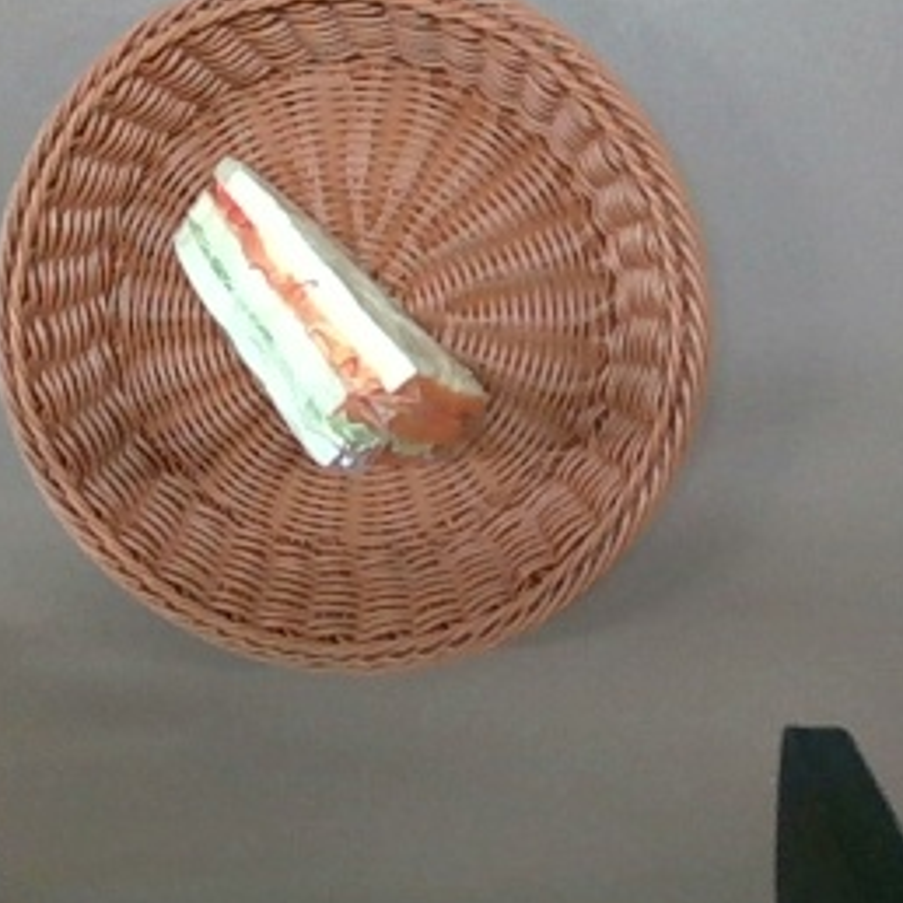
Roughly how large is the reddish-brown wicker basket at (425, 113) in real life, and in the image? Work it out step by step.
Physical size ≈ 28.8 cm
Opposite edges: (98, 62), (603, 566)
Size in the image = √((603 - 98)² + (566 - 62)²) = 713 px
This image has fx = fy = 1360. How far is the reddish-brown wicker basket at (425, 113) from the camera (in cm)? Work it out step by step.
Depth = focal length × physical size / size in the image = 1360 × 28.8 / 713 = 54.9 cm
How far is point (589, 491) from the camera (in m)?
0.575
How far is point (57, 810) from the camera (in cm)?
63.8
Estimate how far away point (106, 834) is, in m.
0.640
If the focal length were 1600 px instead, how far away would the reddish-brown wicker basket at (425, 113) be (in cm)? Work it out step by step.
Depth = focal length × physical size / size in the image = 1600 × 28.8 / 713 = 64.6 cm
